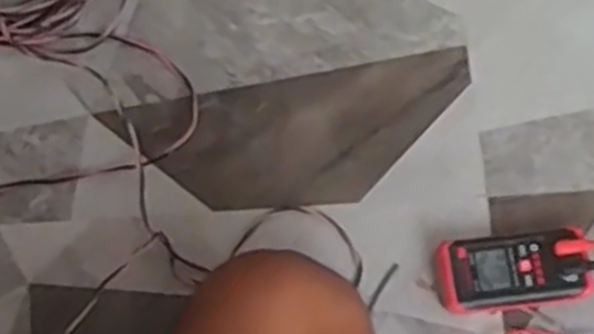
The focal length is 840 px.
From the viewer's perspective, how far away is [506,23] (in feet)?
2.549

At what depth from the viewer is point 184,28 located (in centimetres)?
79.0

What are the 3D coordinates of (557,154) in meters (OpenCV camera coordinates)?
(0.227, -0.011, 0.725)

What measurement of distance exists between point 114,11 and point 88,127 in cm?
11.9

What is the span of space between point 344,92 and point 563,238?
23.2 cm

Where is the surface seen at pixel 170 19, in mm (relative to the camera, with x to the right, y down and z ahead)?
(-117, -137, 792)

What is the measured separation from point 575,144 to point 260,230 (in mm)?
286

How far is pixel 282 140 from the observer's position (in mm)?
742

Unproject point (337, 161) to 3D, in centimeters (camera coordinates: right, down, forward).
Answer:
(3.6, -0.5, 73.5)

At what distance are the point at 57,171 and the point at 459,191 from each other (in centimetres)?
35.0

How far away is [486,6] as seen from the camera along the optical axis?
2.585ft

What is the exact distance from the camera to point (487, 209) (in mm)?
708

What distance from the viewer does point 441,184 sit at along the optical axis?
71.9cm

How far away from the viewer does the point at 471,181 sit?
2.353 feet

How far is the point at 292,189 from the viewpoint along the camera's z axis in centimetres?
72.3

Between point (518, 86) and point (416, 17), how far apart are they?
0.116 m

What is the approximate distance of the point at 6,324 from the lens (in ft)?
2.268

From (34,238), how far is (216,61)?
225 millimetres
